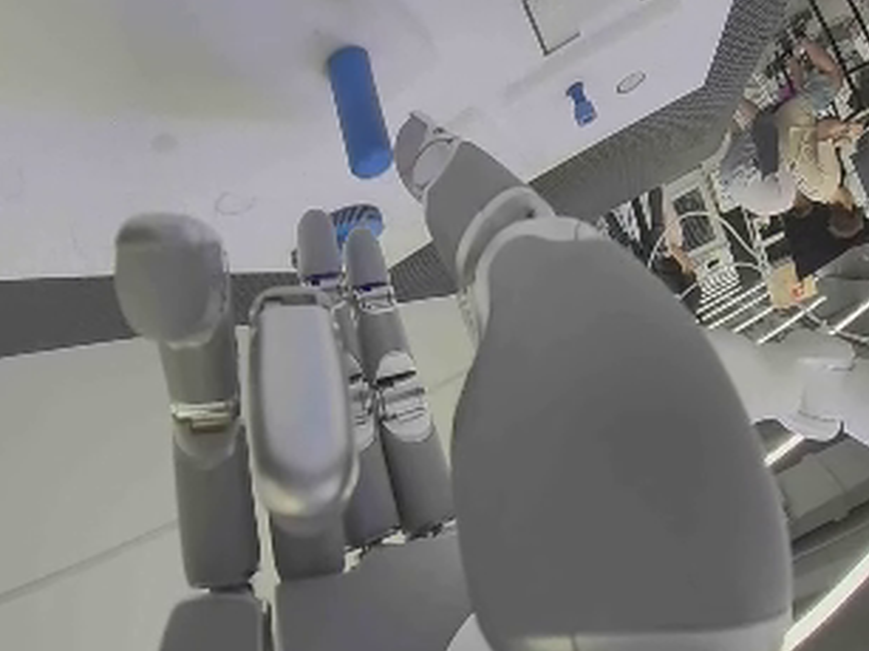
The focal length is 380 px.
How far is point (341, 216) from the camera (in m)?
0.25
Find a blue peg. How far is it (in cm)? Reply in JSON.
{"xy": [358, 111], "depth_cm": 12.3}
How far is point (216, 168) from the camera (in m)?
0.16
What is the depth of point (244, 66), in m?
0.12
